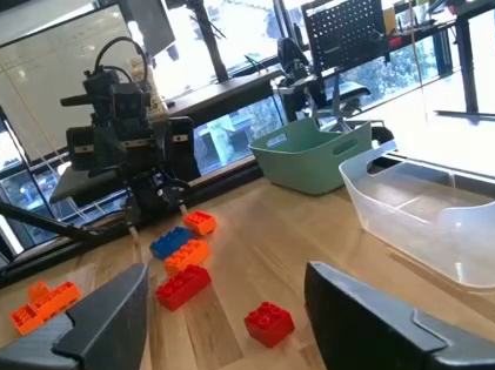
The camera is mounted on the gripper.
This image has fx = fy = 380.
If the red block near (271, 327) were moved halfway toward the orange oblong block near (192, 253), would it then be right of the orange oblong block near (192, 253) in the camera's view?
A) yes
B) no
A)
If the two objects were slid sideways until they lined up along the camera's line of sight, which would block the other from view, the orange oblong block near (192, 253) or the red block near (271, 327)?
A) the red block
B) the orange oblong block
A)
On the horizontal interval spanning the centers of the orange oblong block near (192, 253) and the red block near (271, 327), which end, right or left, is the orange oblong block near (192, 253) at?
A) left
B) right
A)
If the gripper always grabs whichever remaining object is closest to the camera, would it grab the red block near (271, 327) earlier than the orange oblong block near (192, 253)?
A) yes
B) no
A)
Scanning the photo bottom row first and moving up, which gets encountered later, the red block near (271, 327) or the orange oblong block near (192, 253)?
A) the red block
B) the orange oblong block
B)
